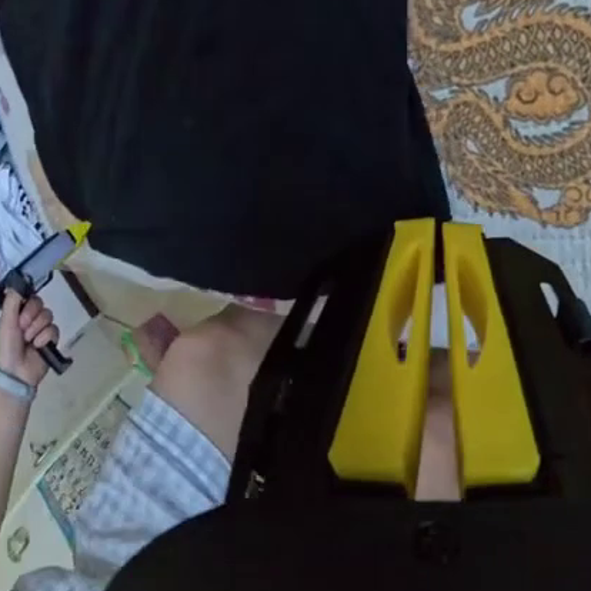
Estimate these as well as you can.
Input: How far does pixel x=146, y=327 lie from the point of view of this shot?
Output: 214.4 centimetres
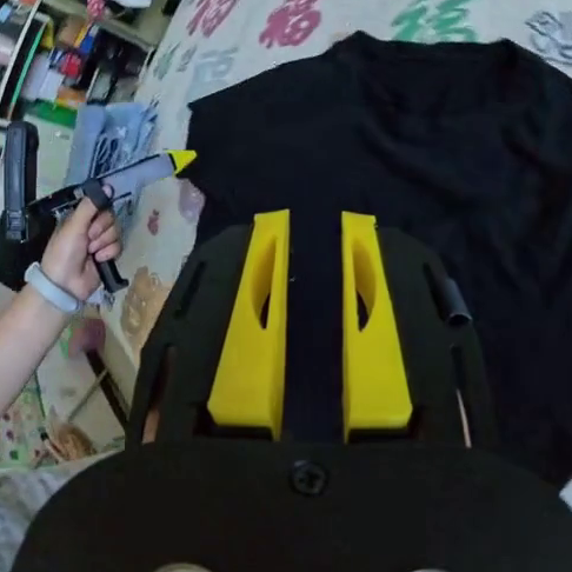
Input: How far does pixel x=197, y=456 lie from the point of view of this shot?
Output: 5.4 centimetres
